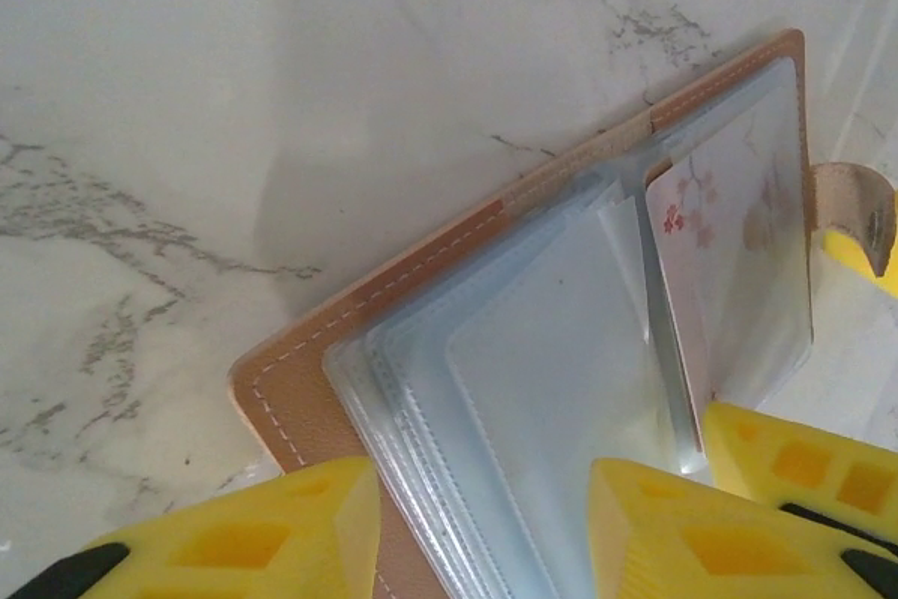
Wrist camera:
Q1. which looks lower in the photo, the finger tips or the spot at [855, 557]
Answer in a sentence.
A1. The spot at [855, 557] is lower in the photo.

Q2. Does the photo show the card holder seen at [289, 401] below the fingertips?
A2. No.

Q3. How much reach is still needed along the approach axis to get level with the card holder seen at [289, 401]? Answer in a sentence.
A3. The approach-axis offset between the TCP and the card holder seen at [289, 401] is 8mm.

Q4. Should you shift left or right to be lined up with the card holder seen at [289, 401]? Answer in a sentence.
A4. With respect to the fingers, the card holder seen at [289, 401] is located on the left.

